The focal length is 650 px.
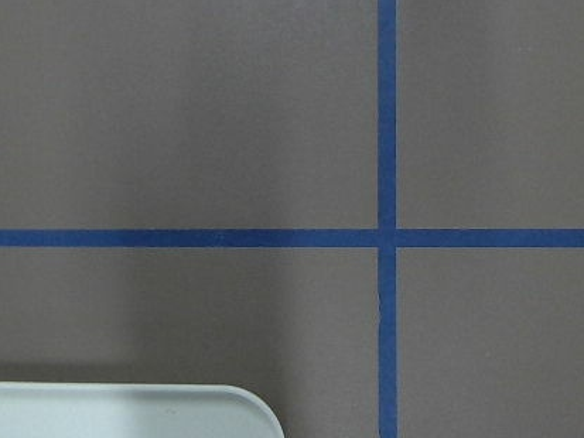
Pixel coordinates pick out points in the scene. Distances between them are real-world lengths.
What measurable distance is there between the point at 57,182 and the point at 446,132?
22.5 cm

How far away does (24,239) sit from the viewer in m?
0.378

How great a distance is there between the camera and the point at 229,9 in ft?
1.219

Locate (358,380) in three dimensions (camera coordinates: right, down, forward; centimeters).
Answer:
(3.7, 9.0, 36.7)

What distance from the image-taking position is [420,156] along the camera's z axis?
0.366 metres

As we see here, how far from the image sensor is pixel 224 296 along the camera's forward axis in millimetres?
372

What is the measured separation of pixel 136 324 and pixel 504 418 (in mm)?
211

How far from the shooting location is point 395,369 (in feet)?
1.203

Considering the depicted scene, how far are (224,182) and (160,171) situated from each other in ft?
0.124

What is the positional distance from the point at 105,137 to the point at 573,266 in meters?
0.272

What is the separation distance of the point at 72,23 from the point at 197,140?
102 mm

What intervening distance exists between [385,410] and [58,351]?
0.622 feet

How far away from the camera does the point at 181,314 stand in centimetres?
37.3

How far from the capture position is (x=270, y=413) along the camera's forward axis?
0.360 m

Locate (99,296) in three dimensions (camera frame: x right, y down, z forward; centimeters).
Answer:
(-11.1, 4.5, 37.6)

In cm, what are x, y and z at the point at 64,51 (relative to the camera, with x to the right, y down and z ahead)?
(-13.4, -9.9, 37.7)

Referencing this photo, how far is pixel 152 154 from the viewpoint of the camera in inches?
14.74

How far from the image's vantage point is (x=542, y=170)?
0.362 metres
